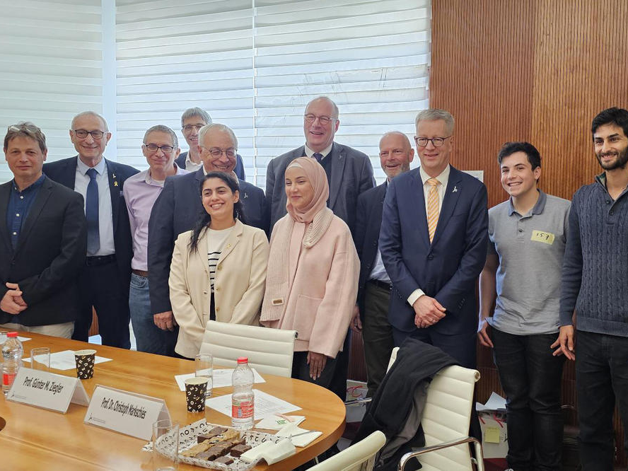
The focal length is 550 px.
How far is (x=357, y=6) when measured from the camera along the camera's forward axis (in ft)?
14.4

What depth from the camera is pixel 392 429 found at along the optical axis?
2223 millimetres

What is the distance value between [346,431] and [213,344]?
151 centimetres

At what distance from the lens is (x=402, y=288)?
3.02 metres

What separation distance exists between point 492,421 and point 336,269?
1.44 metres

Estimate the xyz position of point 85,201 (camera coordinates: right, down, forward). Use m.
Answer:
(-1.59, -0.24, 3.86)

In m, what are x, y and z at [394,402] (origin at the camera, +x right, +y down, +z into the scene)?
(0.33, 0.68, 2.23)

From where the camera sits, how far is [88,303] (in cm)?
384

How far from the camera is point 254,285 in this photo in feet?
9.90

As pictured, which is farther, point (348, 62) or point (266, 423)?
point (348, 62)

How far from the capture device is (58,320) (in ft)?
11.1

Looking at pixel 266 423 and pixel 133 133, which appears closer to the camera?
pixel 266 423

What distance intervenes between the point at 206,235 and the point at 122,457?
1.59m

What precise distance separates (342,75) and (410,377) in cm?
292

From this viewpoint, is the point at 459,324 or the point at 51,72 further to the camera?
the point at 51,72

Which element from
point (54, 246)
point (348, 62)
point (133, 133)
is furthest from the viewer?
point (133, 133)

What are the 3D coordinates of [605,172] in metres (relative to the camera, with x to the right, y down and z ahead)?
(1.51, -0.32, 2.83)

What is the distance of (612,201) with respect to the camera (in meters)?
2.74

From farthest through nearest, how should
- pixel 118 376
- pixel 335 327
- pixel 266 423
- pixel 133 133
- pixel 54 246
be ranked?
pixel 133 133, pixel 54 246, pixel 335 327, pixel 118 376, pixel 266 423

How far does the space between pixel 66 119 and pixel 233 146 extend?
251cm

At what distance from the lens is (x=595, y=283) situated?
109 inches

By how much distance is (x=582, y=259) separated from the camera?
2.89m

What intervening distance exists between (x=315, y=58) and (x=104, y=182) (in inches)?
77.1
